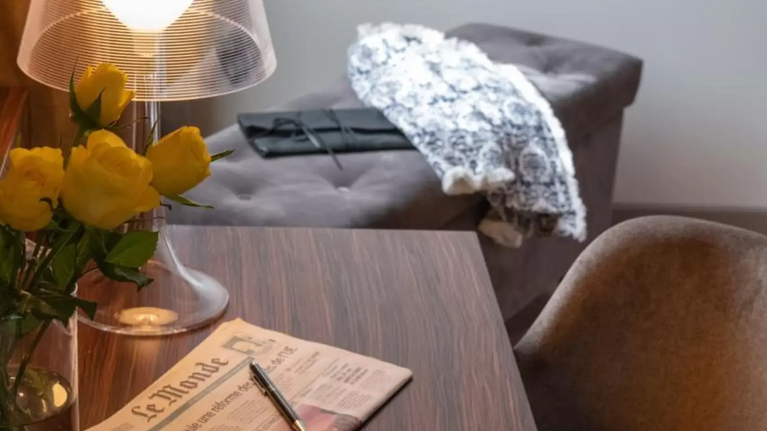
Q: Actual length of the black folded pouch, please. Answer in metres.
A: ~0.28 m
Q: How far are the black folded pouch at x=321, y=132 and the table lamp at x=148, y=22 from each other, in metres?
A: ~1.39 m
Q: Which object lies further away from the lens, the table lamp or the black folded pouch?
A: The black folded pouch
